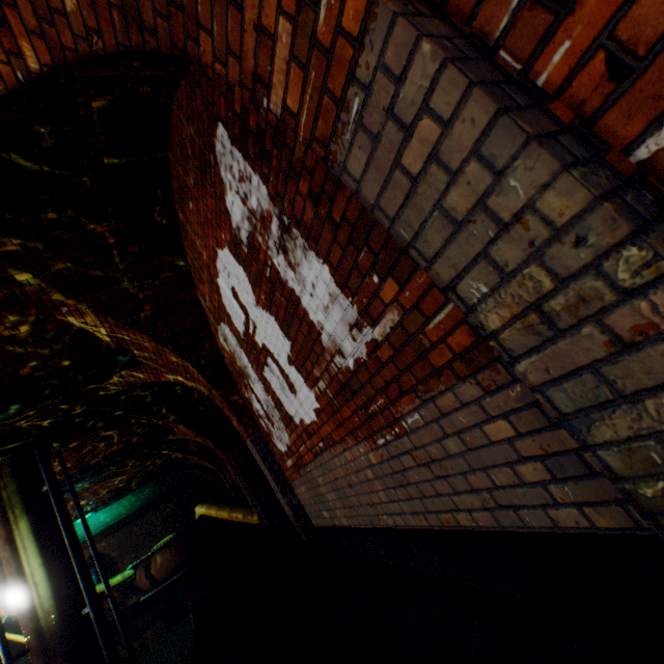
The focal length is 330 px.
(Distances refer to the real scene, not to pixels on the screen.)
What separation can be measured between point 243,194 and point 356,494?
2580 mm

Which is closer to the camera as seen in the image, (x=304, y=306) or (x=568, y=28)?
(x=568, y=28)

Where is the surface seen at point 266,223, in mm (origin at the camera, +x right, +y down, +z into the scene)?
(-447, -735, 2252)

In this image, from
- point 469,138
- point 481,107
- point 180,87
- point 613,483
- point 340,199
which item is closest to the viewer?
point 481,107

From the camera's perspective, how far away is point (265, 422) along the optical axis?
15.3 feet

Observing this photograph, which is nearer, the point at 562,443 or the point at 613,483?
the point at 613,483

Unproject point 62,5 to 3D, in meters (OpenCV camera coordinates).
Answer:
(-1.32, -1.60, 1.62)

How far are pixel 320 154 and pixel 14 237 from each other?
3702mm

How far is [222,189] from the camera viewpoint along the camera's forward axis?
8.63 feet

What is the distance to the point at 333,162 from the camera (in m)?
1.18

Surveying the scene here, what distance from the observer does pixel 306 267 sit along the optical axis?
6.70 feet

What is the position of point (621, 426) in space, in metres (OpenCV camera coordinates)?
(0.68, 0.22, 0.77)

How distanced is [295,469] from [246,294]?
2.46m

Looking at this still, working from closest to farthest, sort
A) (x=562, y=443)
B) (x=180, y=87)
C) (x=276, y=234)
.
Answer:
(x=562, y=443) < (x=276, y=234) < (x=180, y=87)

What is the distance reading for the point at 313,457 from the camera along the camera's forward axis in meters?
3.45

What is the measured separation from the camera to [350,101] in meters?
1.01

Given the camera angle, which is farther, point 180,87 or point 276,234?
point 180,87

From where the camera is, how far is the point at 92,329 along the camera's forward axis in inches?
180

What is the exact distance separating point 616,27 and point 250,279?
262 cm

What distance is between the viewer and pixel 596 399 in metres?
0.80

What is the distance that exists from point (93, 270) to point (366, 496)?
396cm

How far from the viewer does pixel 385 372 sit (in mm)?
1802

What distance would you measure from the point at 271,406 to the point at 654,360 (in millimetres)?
3737
